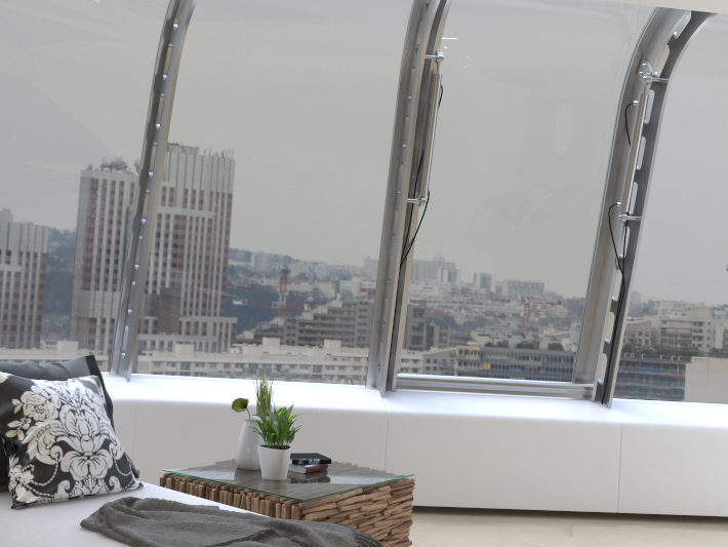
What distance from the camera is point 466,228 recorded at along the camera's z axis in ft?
19.8

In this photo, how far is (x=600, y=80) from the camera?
586 cm

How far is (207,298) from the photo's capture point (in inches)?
233

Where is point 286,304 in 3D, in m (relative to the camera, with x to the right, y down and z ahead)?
(-0.51, 0.20, 5.99)

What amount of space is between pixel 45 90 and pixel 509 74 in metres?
2.82

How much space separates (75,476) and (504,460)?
3.08 meters

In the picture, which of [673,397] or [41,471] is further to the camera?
[673,397]

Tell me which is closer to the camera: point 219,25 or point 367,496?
point 367,496

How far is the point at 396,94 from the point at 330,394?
1.95m

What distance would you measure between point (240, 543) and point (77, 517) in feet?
2.27

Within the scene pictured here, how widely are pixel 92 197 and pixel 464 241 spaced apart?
2.40 metres

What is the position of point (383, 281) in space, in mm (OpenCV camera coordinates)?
(131, 54, 5998)

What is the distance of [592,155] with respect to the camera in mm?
6005

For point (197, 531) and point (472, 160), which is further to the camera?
point (472, 160)

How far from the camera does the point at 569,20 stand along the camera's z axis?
5560 millimetres

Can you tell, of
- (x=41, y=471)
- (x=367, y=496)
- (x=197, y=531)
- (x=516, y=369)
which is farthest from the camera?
(x=516, y=369)

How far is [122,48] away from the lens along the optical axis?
5.32m

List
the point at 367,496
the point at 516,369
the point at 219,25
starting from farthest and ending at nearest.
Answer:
1. the point at 516,369
2. the point at 219,25
3. the point at 367,496

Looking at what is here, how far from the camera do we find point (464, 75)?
5745 mm

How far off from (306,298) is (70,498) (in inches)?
106

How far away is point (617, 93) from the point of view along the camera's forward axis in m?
5.91

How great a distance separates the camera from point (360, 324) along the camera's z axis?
6.10 metres

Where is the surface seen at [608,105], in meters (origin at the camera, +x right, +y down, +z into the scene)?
(1.59, -1.09, 5.93)
